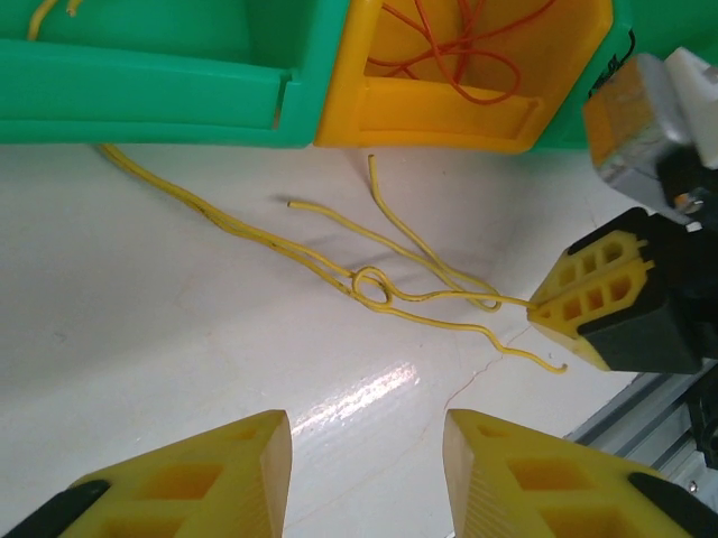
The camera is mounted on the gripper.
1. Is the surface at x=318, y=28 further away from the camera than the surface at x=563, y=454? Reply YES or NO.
YES
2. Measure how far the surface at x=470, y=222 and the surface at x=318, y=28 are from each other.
About 0.142 m
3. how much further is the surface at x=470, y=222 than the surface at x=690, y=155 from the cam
About 0.131 m
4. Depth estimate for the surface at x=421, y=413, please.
About 0.223 m
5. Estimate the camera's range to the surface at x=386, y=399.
About 0.213 m
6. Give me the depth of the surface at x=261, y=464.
About 0.073 m
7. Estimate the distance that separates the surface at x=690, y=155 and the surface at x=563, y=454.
About 0.092 m
